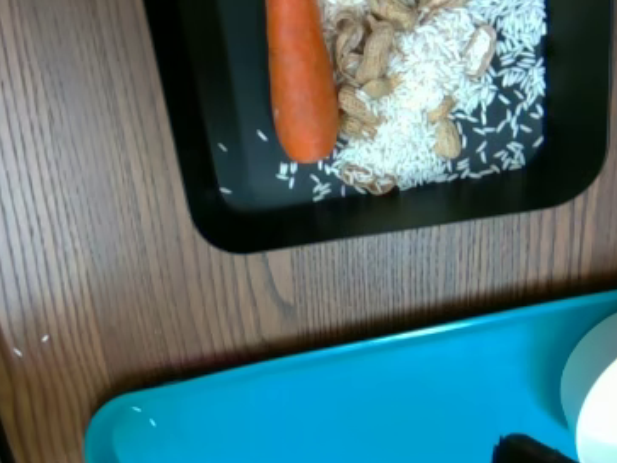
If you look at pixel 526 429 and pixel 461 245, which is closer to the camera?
pixel 461 245

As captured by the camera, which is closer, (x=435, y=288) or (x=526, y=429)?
(x=435, y=288)

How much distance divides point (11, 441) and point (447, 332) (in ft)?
0.961

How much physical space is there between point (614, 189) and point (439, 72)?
11.5cm

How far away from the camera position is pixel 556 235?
0.315 metres

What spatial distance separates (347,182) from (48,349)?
209 mm

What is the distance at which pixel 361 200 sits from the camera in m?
0.298

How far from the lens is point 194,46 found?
27.3 centimetres

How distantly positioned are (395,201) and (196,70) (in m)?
0.121

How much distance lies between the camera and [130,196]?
11.73 inches

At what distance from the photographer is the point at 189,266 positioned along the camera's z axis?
31.2cm

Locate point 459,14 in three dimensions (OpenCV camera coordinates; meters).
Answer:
(0.068, -0.099, 0.270)

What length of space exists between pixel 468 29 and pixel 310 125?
3.35 inches

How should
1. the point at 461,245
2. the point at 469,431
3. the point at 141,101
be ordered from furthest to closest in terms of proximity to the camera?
the point at 469,431, the point at 461,245, the point at 141,101

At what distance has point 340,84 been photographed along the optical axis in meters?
0.267

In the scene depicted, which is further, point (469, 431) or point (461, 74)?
point (469, 431)

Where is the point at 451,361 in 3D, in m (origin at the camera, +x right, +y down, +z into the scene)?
(0.082, 0.076, 0.333)

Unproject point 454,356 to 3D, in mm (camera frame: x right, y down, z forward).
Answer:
(83, 73, 333)

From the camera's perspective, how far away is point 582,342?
0.328 m

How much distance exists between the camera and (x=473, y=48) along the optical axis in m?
0.275

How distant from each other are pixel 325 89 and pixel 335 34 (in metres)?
0.025

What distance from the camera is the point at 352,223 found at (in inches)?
11.19

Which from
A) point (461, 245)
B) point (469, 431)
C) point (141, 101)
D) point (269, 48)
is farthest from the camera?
point (469, 431)
